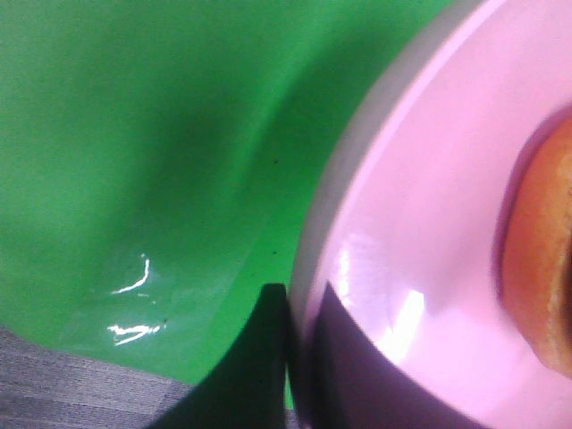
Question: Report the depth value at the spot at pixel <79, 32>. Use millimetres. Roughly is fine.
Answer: About 158 mm.

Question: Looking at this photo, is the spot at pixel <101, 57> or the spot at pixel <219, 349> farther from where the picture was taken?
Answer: The spot at pixel <219, 349>.

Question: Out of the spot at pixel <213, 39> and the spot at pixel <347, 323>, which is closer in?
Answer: The spot at pixel <347, 323>.

